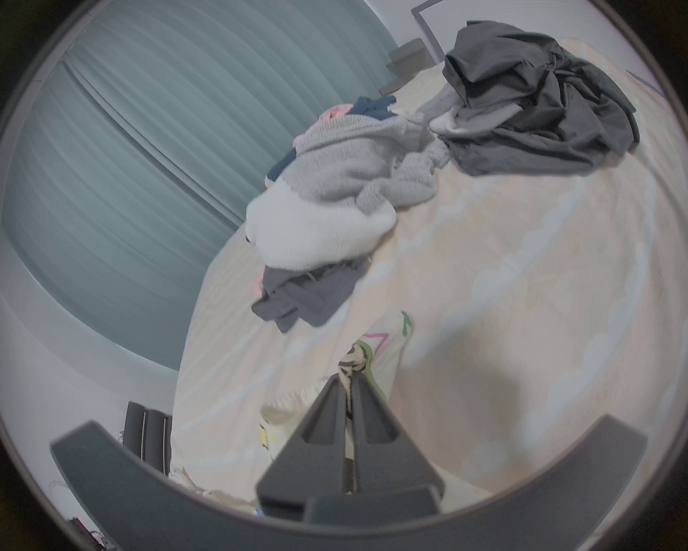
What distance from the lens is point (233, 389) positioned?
0.19 m

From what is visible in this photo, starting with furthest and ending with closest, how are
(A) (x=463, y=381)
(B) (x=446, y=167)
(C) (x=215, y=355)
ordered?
(C) (x=215, y=355), (B) (x=446, y=167), (A) (x=463, y=381)

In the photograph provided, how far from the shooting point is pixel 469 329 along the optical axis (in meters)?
0.10

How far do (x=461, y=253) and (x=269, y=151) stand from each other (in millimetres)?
1209

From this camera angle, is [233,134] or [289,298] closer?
[289,298]

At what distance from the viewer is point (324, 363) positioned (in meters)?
0.14

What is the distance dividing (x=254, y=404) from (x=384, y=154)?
30.1 cm

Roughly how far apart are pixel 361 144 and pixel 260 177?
107.9 cm

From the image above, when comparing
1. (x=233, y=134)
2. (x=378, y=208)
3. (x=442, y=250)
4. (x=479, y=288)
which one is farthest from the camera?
(x=233, y=134)

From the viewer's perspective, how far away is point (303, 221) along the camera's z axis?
0.479ft

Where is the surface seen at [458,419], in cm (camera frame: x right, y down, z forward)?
(6.0, 7.5, 7.2)

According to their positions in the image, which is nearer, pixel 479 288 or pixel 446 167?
pixel 479 288

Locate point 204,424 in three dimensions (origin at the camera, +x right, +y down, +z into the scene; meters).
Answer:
(-0.214, 0.227, 0.191)

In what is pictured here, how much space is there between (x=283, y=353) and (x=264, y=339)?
49 mm

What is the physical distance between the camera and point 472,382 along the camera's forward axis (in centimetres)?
7.9

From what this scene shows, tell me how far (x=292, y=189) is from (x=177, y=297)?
161.3 cm

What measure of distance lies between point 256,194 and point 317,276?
3.663ft

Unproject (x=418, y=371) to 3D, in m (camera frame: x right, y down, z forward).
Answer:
(0.045, 0.057, 0.100)

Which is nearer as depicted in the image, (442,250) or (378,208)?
(442,250)

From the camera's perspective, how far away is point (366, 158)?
0.17m

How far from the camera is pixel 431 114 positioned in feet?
0.72

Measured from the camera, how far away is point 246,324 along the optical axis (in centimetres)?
25.7

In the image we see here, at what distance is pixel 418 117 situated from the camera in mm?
162
